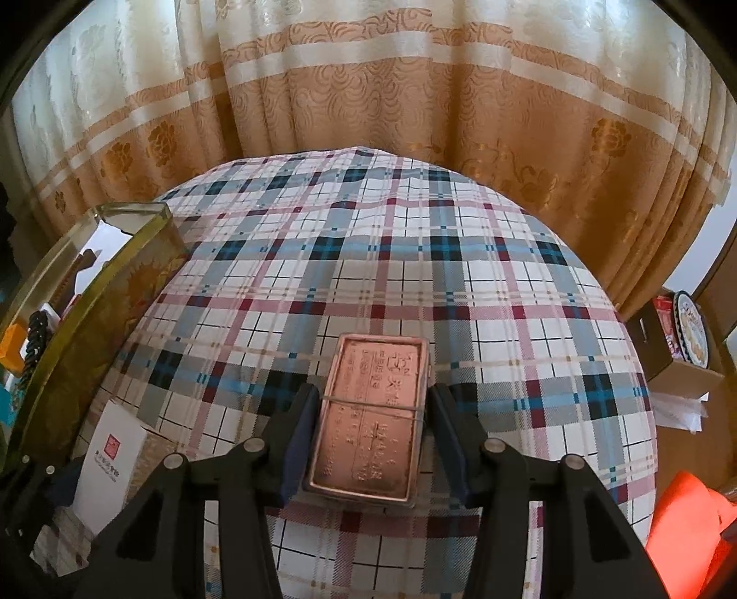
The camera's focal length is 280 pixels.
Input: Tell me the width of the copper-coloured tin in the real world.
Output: 4.0 cm, roughly.
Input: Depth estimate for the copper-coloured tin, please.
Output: 10.5 cm, roughly.
